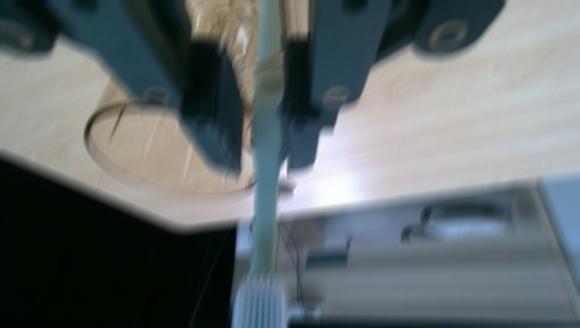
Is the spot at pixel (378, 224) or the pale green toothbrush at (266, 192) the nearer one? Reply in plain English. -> The pale green toothbrush at (266, 192) is the nearer one.
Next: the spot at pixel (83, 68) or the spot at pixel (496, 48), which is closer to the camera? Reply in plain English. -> The spot at pixel (496, 48), I think.
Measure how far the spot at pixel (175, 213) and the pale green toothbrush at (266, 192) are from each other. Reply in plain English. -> It's about 430 mm.
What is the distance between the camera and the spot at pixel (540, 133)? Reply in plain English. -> Maybe 261 mm.
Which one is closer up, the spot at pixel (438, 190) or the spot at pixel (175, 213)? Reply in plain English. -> the spot at pixel (438, 190)
